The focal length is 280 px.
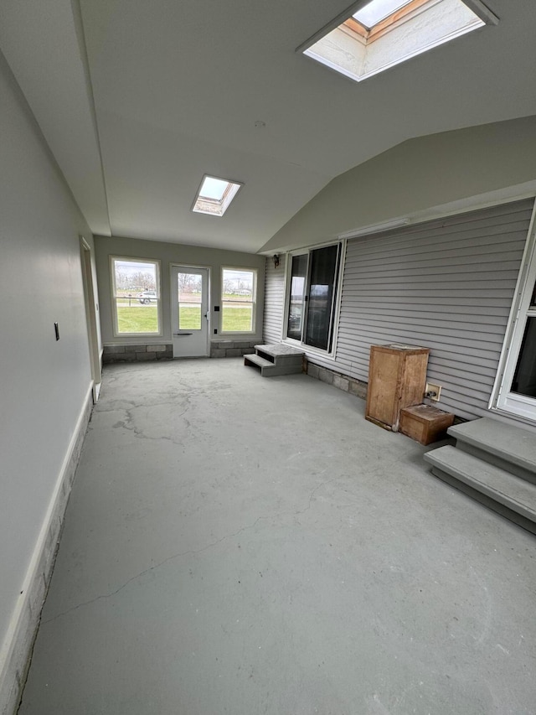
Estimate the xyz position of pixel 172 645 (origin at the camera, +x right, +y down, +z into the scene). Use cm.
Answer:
(-40, 121, 118)

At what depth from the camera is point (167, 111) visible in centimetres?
252

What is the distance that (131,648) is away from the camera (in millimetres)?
1164

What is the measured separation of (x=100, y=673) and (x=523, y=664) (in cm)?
172

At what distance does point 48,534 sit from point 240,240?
533 centimetres

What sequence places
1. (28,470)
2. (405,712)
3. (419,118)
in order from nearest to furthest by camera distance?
(405,712), (28,470), (419,118)

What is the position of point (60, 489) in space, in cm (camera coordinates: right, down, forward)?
(-134, 85, 182)

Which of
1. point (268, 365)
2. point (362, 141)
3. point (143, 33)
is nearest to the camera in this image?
point (143, 33)

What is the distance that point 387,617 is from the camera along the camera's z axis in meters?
1.33

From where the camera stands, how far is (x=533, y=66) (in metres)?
1.60

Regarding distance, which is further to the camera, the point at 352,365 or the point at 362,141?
the point at 352,365

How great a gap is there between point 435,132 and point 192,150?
239 centimetres

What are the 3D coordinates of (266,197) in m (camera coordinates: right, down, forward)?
(-0.02, -2.33, 4.11)

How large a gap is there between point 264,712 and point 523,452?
2.35 meters

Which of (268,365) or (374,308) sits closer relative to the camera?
(374,308)

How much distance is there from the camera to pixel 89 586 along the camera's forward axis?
140 cm

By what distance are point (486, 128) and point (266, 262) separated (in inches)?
189

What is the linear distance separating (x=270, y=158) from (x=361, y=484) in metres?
3.54

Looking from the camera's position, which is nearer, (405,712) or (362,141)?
(405,712)

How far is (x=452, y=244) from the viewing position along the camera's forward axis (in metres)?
3.04

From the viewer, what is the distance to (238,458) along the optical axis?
257 cm

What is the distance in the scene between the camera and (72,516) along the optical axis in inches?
72.5

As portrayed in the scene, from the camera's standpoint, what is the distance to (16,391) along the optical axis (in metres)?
1.23
